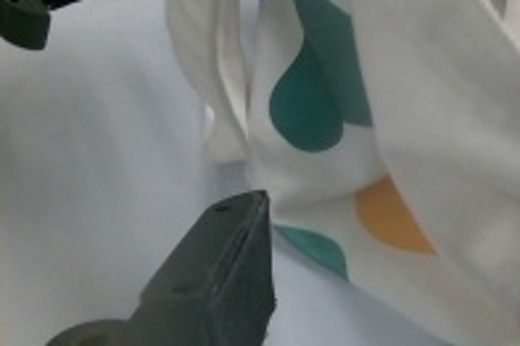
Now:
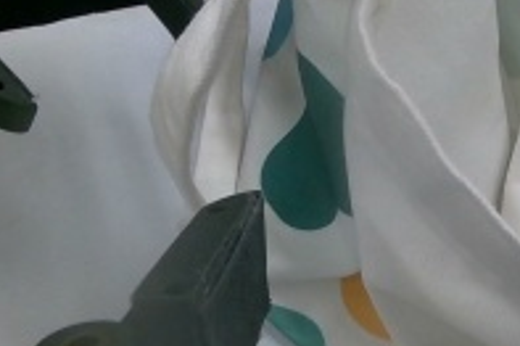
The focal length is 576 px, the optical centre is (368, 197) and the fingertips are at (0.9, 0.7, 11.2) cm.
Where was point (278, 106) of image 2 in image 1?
[278, 36]
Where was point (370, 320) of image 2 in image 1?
[391, 230]
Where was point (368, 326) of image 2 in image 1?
[386, 238]
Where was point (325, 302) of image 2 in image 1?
[342, 220]
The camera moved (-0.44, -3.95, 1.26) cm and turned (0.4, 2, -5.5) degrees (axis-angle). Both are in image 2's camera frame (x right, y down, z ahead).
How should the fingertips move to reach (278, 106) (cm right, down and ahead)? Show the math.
Match in image 1: (278, 36)
Lens distortion: small
With the camera's turn undone = (278, 36) rotated by (-0.4, -2, 5.5) degrees = (273, 31)
Disparity in y = 31 - 106 = -75 px
Pixels from centre = 31 - 197 = -166 px
Depth = (focal length × move down - pixels from centre × move ahead) / disparity = (576 × (-3.95) - (-166) × 1.26) / (-75) = (-2275.2 - (-209.16)) / (-75) = -2066.04 / (-75) = 27.5 cm
Right of the camera = (x - centre x) × depth / focal length = (278 - 368) × 27.5 / 576 = -4.3 cm
Down from the camera = (y - centre y) × depth / focal length = (106 - 197) × 27.5 / 576 = -4.3 cm
Offset = (right, down, depth) - fingertips = (-4.3, -4.3, 27.5) - (0.9, 0.7, 11.2) = (-5.2, -5.0, 16.3) cm
If I closed now, would that point be between the fingertips? no
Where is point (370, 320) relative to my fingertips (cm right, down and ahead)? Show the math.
Match in image 1: (391, 230)
Lens distortion: small
With the camera's turn undone = (391, 230) rotated by (-0.4, -2, 5.5) degrees = (367, 235)
Disparity in y = 235 - 320 = -85 px
Pixels from centre = 235 - 197 = 38 px
Depth = (focal length × move down - pixels from centre × move ahead) / disparity = (576 × (-3.95) - 38 × 1.26) / (-85) = (-2275.2 - 47.88) / (-85) = -2323.08 / (-85) = 27.3 cm
Right of the camera = (x - centre x) × depth / focal length = (370 - 368) × 27.3 / 576 = 0.1 cm
Down from the camera = (y - centre y) × depth / focal length = (320 - 197) × 27.3 / 576 = 5.8 cm
Offset = (right, down, depth) - fingertips = (0.1, 5.8, 27.3) - (0.9, 0.7, 11.2) = (-0.8, 5.1, 16.1) cm
If I closed now, would that point be between the fingertips? no
